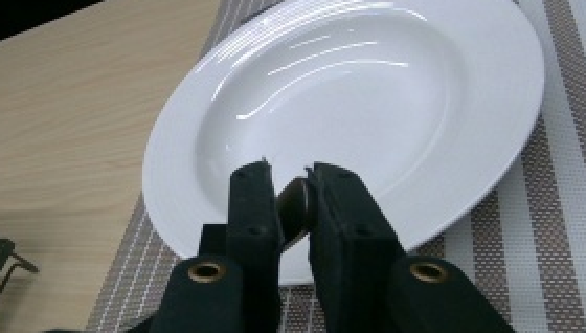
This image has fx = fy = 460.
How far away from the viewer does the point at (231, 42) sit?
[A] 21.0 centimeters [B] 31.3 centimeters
[B] 31.3 centimeters
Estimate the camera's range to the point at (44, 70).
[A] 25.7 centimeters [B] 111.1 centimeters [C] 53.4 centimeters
[C] 53.4 centimeters
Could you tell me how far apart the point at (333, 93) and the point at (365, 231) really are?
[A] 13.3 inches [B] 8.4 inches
[B] 8.4 inches
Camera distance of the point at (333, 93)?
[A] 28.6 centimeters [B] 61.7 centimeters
[A] 28.6 centimeters
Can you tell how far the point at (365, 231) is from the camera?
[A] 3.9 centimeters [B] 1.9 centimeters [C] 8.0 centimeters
[C] 8.0 centimeters
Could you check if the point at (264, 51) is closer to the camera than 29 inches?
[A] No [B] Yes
[B] Yes
